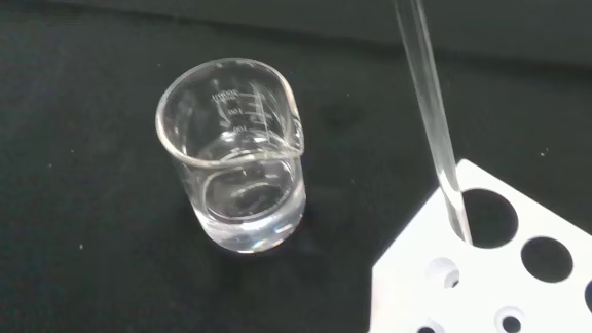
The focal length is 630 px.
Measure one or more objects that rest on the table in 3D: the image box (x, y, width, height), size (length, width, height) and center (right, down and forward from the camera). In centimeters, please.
clear glass beaker: [156, 58, 149, 195], [6.7, 6.5, 9.8], [-3.0, -0.2, 34.9] cm

